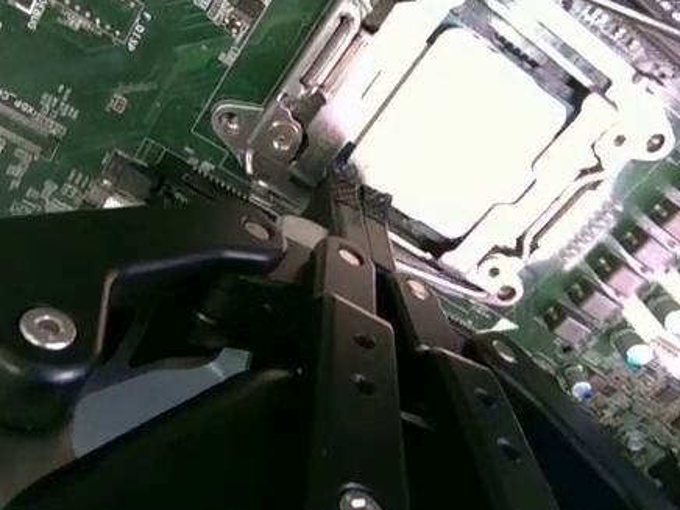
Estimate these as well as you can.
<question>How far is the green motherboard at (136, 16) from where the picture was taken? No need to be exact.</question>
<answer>Roughly 14 centimetres</answer>
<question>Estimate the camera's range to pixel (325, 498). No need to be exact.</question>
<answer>Roughly 6 centimetres</answer>
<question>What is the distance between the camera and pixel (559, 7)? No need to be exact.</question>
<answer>Roughly 14 centimetres</answer>
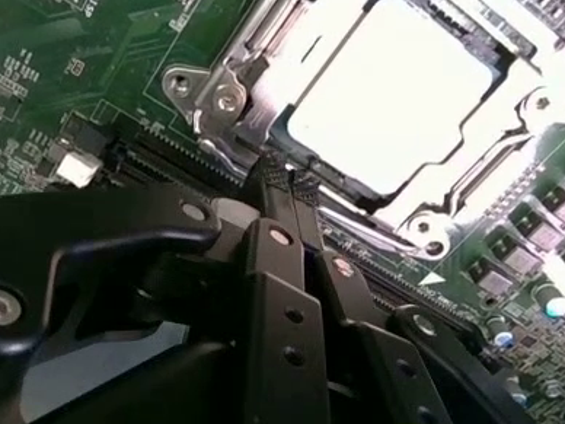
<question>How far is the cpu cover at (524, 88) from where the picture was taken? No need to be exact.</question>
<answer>Roughly 16 centimetres</answer>
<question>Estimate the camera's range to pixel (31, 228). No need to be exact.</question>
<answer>Roughly 8 centimetres</answer>
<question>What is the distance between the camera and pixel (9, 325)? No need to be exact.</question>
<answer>Roughly 7 centimetres</answer>
